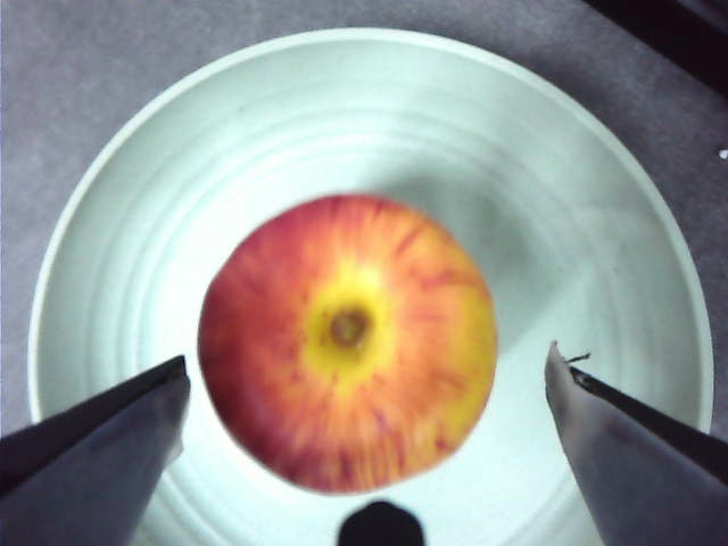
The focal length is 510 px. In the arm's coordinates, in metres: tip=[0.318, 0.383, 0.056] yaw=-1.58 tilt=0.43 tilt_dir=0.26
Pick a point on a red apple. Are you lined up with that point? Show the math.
Red apple: pixel (347, 342)
Going straight down, the gripper lands at: (372, 370)
Gap right in the picture ≈ -0.002 m
Gap up in the picture ≈ 0.010 m
Picture right, in the arm's axes = (cos(yaw), sin(yaw)) = (cos(-1.58), sin(-1.58)) = (-0.009, -1.000)
Picture up, in the arm's axes = (-sin(yaw), cos(yaw)) = (1.000, -0.009)
Move = gap right × picture right + gap up × picture up = -0.002 × (-0.009, -1.000) + 0.010 × (1.000, -0.009) = (0.010, 0.002) m
Target = tip + move = (0.318, 0.383) + (0.010, 0.002) = (0.328, 0.385) m
Distance to move = √(0.010² + 0.002²) = 0.010 m
Lined up (within 0.02 m)? 0.010 < 0.02, so yes
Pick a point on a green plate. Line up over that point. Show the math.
Green plate: pixel (342, 114)
Going straight down, the gripper lands at: (372, 370)
Gap right in the picture ≈ -0.015 m
Gap up in the picture ≈ 0.079 m
Picture right, in the arm's axes = (cos(yaw), sin(yaw)) = (cos(-1.58), sin(-1.58)) = (-0.009, -1.000)
Picture up, in the arm's axes = (-sin(yaw), cos(yaw)) = (1.000, -0.009)
Move = gap right × picture right + gap up × picture up = -0.015 × (-0.009, -1.000) + 0.079 × (1.000, -0.009) = (0.079, 0.014) m
Target = tip + move = (0.318, 0.383) + (0.079, 0.014) = (0.397, 0.397) m
Distance to move = √(0.079² + 0.014²) = 0.080 m
Lined up before the move (within 0.02 m)? 0.080 ≥ 0.02, so no
